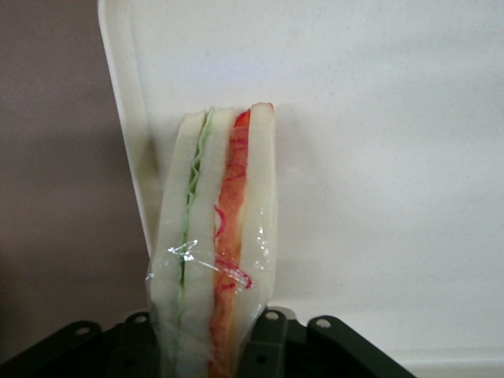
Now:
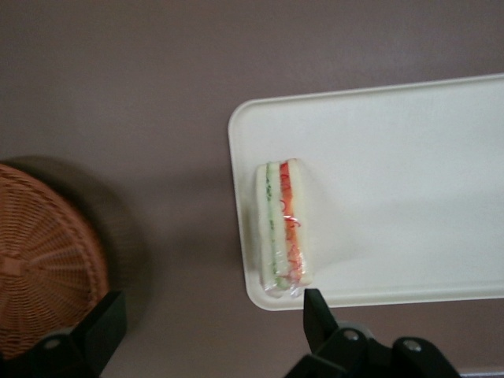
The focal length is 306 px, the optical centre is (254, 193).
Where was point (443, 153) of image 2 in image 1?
out of view
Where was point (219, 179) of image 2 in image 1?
[102, 143]
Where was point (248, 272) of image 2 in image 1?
hidden
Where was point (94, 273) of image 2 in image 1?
out of view
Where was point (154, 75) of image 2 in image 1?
out of view
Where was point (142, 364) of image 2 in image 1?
out of view
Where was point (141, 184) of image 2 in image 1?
out of view
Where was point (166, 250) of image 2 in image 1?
[18, 281]
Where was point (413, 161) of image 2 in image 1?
out of view
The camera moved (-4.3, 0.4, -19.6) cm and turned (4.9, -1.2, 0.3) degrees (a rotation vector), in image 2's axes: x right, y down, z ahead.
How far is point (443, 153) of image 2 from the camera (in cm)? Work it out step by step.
Match in image 1: out of view, so can't triangulate
Depth by eye ~ 35.4 cm
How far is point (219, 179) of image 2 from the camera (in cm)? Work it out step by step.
Match in image 1: (102, 143)
Lens distortion: small
Corrected for the turn = (102, 143) rotated by (-4.9, 1.2, -0.3) degrees = (111, 171)
Disparity in x = 111 - 219 = -108 px
Pixels from centre = 111 - 254 = -143 px
Depth = (focal length * move right - pixels from centre * move ahead) / disparity = (306 * (-4.3) - (-143) * (-19.6)) / (-108) = (-1315.8 - 2802.8) / (-108) = -4118.6 / (-108) = 38.1 cm
